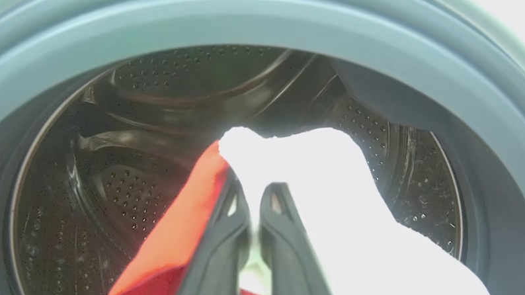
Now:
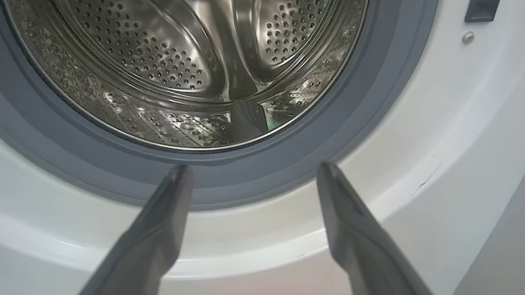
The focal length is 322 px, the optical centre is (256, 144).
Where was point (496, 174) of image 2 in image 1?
out of view
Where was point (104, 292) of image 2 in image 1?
on the gripper
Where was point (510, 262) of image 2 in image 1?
out of view
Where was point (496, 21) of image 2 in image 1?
out of view
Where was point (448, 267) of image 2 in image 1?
out of view
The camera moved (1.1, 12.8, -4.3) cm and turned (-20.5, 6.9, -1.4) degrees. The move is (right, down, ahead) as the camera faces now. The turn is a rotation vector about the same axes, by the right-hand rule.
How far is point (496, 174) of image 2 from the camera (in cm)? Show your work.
Same point in image 1: out of view, so can't triangulate
Estimated depth ≈ 30.8 cm
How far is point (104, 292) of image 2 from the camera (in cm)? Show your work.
Same point in image 1: it moves with the camera, so can't triangulate
Estimated depth ≈ 6.4 cm
